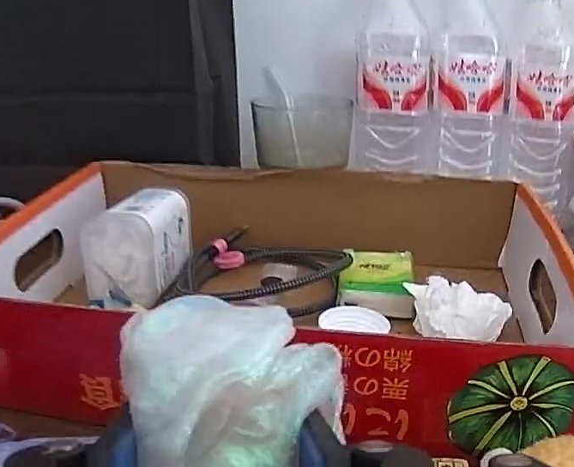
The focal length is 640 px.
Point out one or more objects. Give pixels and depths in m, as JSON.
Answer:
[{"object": "crumpled plastic bag", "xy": [226, 405], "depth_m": 0.124}]

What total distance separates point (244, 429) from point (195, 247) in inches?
15.22

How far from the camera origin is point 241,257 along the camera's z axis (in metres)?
0.46

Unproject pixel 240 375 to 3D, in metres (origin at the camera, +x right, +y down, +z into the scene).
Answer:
(-0.009, 0.029, 0.127)

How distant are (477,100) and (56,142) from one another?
349 millimetres

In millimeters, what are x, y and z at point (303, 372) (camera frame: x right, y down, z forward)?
(4, 28, 130)

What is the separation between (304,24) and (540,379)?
400mm

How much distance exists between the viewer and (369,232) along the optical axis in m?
0.48

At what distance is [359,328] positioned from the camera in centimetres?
29.9

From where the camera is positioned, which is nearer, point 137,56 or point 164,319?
point 164,319

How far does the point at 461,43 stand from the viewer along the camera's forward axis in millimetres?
485

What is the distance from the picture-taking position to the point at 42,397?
0.30 metres

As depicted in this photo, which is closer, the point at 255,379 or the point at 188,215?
the point at 255,379

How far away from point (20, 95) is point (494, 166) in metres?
0.41

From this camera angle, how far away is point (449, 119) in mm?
504

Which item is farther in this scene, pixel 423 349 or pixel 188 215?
pixel 188 215

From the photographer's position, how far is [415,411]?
266 mm

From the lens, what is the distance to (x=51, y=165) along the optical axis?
521 millimetres
